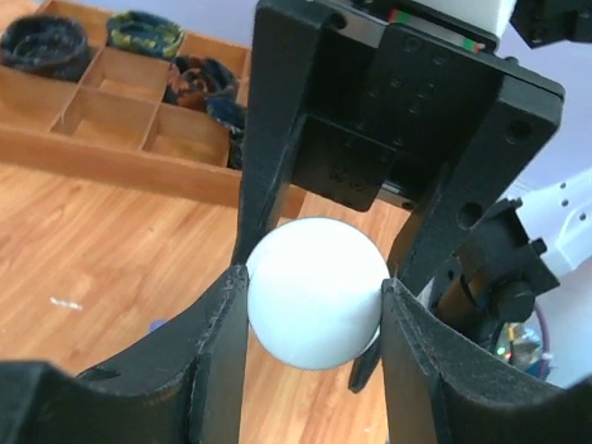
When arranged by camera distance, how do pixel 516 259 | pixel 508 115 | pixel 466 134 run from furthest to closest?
1. pixel 516 259
2. pixel 466 134
3. pixel 508 115

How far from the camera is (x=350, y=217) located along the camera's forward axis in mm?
580

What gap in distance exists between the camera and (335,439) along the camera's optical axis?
0.402 metres

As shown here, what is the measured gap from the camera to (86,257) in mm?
459

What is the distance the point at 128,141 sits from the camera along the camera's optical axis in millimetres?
559

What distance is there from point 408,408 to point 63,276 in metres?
0.427

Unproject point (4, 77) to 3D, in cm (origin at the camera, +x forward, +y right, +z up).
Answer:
(53.1, -30.5, 15.2)

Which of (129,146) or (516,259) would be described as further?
(129,146)

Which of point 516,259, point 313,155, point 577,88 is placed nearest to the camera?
point 313,155

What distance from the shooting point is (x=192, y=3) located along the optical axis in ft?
2.394

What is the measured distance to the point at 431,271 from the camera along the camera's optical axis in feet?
0.571

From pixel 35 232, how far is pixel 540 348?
518 millimetres

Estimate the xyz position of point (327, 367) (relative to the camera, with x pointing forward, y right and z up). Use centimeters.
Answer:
(14.0, 0.9, -4.1)

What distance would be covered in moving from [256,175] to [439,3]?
3.25 inches

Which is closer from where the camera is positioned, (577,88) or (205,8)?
(577,88)

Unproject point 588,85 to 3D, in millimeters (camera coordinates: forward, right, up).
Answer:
(616, 382, 179)

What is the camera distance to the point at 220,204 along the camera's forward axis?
21.33 inches

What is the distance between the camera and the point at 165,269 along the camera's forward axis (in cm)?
47.2

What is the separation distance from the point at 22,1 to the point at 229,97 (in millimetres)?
385

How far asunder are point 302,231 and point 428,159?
70mm

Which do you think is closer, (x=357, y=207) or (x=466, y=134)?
(x=466, y=134)

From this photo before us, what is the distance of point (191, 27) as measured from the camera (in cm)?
75.4

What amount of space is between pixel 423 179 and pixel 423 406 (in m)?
0.151
